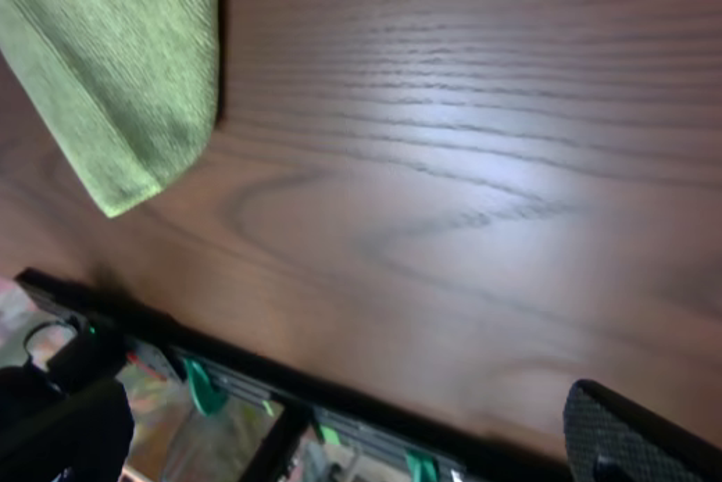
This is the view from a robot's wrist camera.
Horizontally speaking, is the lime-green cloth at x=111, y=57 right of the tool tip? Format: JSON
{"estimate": false}

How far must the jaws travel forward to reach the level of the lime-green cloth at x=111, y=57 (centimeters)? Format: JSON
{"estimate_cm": 14.6}

